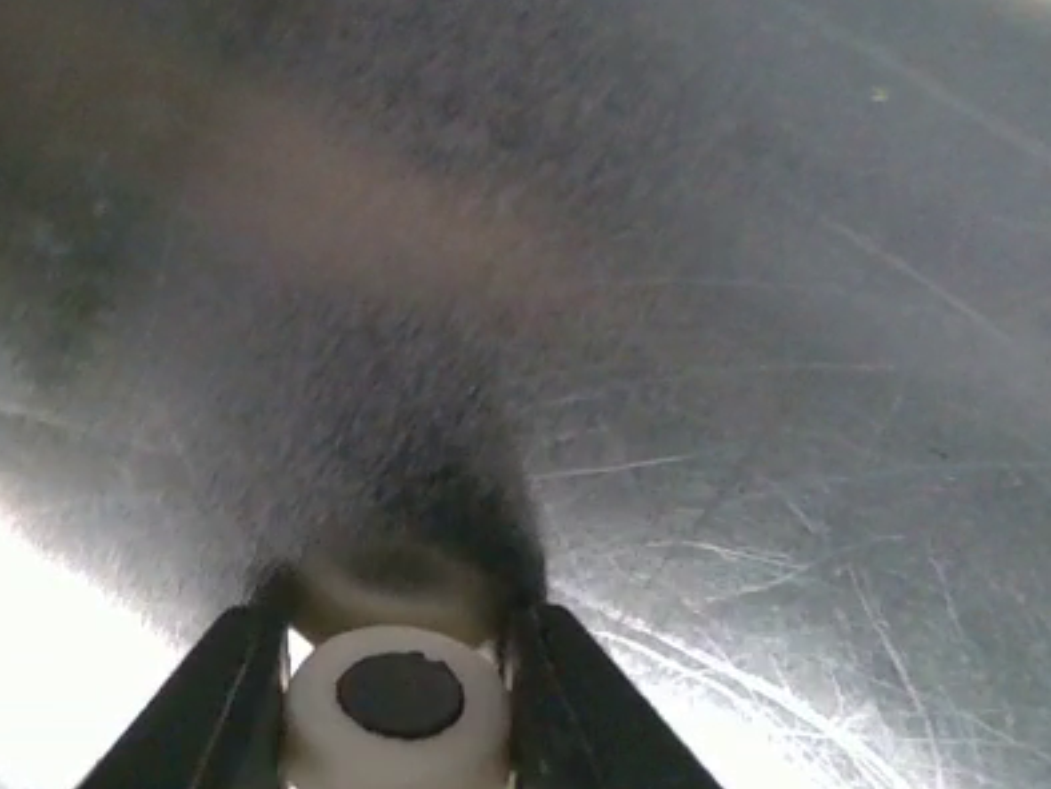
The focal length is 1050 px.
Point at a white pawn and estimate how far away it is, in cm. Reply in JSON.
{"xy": [398, 710], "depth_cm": 8.5}
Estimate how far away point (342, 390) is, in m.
0.09
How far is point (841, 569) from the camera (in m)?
0.10
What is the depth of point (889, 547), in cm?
9.5
